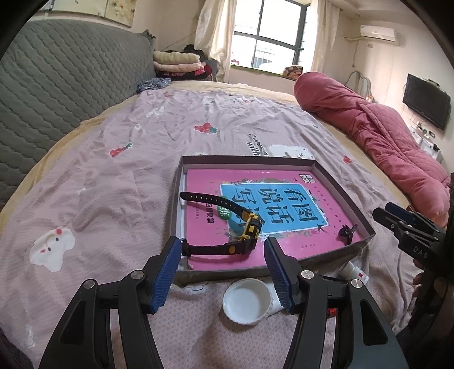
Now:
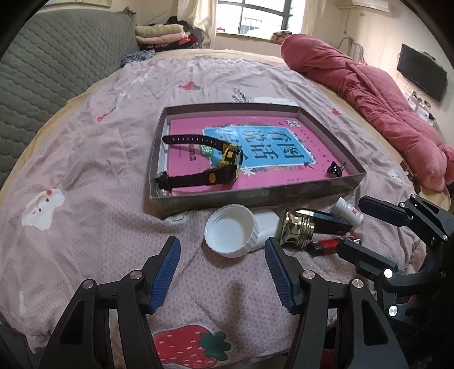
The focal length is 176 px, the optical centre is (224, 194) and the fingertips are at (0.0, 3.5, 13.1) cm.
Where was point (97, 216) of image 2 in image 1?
[112, 272]
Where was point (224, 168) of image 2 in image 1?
[244, 242]
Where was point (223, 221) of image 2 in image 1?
[241, 291]
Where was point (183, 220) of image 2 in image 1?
[203, 290]
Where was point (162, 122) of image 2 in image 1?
[179, 173]
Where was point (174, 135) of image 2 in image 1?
[192, 193]
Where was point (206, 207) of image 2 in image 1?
[225, 278]
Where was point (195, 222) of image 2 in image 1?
[214, 292]
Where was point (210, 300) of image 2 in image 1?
[224, 360]
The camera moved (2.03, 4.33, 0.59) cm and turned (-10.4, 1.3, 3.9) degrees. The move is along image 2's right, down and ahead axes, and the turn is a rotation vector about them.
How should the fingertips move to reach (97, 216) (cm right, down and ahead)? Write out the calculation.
Same point in image 1: (112, 272)
Lens distortion: too large to triangulate
Depth ≈ 16.0 cm
Right of the camera ≈ -14.4 cm
Down from the camera ≈ 2.4 cm
Offset = (right, down, depth) − fingertips = (-14.4, 2.4, 16.0) − (0.0, 3.5, 13.1) = (-14.4, -1.1, 2.9) cm
If I closed now, would that point be between the fingertips? no
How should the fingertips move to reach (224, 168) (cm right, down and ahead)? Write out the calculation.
Same point in image 1: (244, 242)
Lens distortion: small
Corrected for the turn = (244, 242) rotated by (10.4, -1.3, -3.9) degrees = (241, 208)
Parallax in y = 208 − 168 = 40 px
Pixels from centre = 208 − 194 = 14 px
Depth = (focal length × move down − pixels from centre × move ahead) / parallax = (176 × 4.33 − 14 × 0.59) / 40 = (762.08 − 8.26) / 40 = 753.82 / 40 = 18.8 cm
Right of the camera = (x − centre x) × depth / focal length = (224 − 224) × 18.8 / 176 = 0.0 cm
Down from the camera = (y − centre y) × depth / focal length = (168 − 194) × 18.8 / 176 = -2.8 cm
Offset = (right, down, depth) − fingertips = (0.0, -2.8, 18.8) − (0.0, 3.5, 13.1) = (0.0, -6.3, 5.7) cm
If I closed now, would that point be between the fingertips? no
